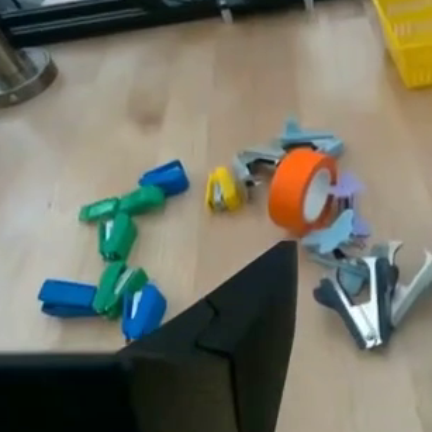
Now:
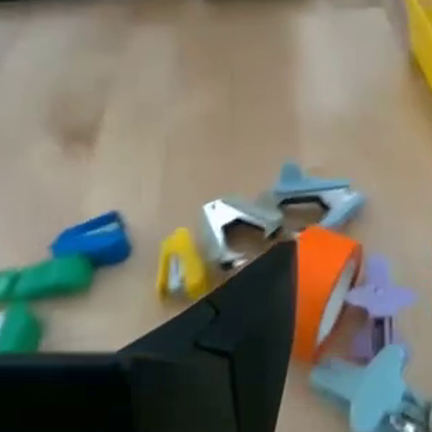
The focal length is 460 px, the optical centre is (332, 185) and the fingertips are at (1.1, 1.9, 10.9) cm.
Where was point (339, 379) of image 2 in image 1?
[317, 234]
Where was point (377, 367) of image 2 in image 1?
[339, 222]
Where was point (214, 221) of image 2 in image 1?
[242, 161]
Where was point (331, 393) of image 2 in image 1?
[315, 247]
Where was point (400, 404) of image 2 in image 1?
[350, 238]
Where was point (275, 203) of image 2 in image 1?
[280, 145]
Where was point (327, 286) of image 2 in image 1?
[303, 179]
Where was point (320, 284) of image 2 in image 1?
[297, 178]
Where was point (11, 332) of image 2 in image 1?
[119, 231]
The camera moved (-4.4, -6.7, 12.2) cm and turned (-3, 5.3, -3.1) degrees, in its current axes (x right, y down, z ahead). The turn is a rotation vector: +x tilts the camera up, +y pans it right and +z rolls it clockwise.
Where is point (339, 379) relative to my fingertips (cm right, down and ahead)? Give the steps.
In image 1: (317, 234)
Lens distortion: small
Without the rotation = (317, 234) rotated by (3, -5.3, 3.1) degrees = (272, 208)
Parallax in y = 208 - 379 = -171 px
Pixels from centre = 208 - 185 = 23 px
Depth = (focal length · move down - pixels from centre · move ahead) / parallax = (460 · (-6.7) - 23 · 12.2) / (-171) = (-3082 - 280.6) / (-171) = -3362.6 / (-171) = 19.7 cm
Right of the camera = (x - centre x) · depth / focal length = (339 - 332) · 19.7 / 460 = 0.3 cm
Down from the camera = (y - centre y) · depth / focal length = (379 - 185) · 19.7 / 460 = 8.3 cm
From the fingertips = (right, down, depth) - fingertips = (0.3, 8.3, 19.7) - (1.1, 1.9, 10.9) = (-0.8, 6.4, 8.8) cm
Between the fingers? no
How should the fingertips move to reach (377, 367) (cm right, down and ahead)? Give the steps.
In image 1: (339, 222)
Lens distortion: small
Without the rotation = (339, 222) rotated by (3, -5.3, 3.1) degrees = (295, 197)
Parallax in y = 197 - 367 = -170 px
Pixels from centre = 197 - 185 = 12 px
Depth = (focal length · move down - pixels from centre · move ahead) / parallax = (460 · (-6.7) - 12 · 12.2) / (-170) = (-3082 - 146.4) / (-170) = -3228.4 / (-170) = 19.0 cm
Right of the camera = (x - centre x) · depth / focal length = (377 - 332) · 19.0 / 460 = 1.9 cm
Down from the camera = (y - centre y) · depth / focal length = (367 - 185) · 19.0 / 460 = 7.5 cm
From the fingertips = (right, down, depth) - fingertips = (1.9, 7.5, 19.0) - (1.1, 1.9, 10.9) = (0.8, 5.6, 8.1) cm
Between the fingers? no
